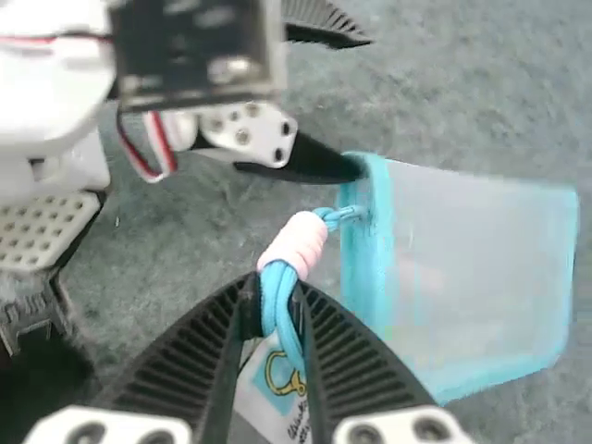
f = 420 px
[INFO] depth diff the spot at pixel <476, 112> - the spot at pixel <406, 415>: 0.243 metres.
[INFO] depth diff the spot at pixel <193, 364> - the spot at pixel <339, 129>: -0.207 metres.
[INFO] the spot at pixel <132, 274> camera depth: 0.275 metres.
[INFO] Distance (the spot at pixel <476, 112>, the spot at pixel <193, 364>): 0.298 metres.
